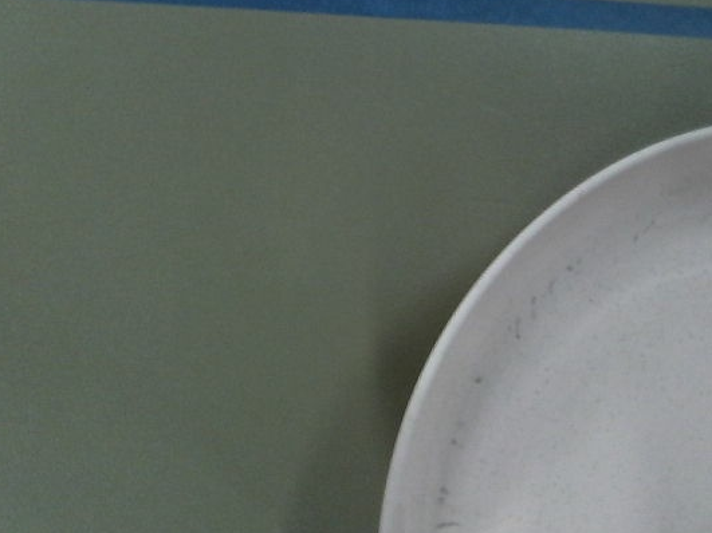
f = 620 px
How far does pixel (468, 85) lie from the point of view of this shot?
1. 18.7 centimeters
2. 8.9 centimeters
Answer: 1
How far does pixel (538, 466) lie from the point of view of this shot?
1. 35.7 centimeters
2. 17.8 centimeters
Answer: 2
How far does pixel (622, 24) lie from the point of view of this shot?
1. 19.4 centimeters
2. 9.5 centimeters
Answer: 1
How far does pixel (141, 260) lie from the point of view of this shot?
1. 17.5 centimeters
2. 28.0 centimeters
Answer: 1
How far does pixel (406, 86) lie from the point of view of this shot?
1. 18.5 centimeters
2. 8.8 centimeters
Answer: 1
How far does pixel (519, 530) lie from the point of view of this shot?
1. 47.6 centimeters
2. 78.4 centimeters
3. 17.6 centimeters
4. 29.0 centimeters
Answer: 3
